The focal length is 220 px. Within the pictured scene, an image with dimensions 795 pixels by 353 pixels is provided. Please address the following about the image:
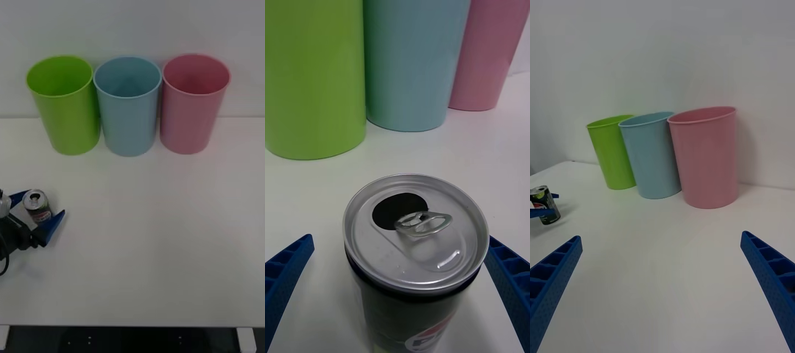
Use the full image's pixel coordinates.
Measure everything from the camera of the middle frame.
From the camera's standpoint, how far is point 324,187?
0.811 ft

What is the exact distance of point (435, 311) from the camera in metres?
0.071

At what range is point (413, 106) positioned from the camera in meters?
0.334

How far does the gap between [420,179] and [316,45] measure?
19.5 cm

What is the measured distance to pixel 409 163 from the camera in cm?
29.0

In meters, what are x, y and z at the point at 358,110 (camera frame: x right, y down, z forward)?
(-0.052, -0.092, 0.294)

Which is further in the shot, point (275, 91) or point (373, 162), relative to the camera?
point (373, 162)

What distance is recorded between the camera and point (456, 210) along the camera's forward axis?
86mm

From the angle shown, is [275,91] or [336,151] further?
[336,151]

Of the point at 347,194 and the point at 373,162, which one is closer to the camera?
the point at 347,194

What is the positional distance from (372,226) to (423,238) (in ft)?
0.062

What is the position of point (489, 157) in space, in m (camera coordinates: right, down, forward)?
(0.133, -0.029, 0.308)

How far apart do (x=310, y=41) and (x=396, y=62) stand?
0.124 metres

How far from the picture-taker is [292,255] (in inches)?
4.96

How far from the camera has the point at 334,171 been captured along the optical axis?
272 mm

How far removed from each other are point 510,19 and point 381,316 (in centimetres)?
44.8

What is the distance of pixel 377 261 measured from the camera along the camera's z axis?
68 millimetres
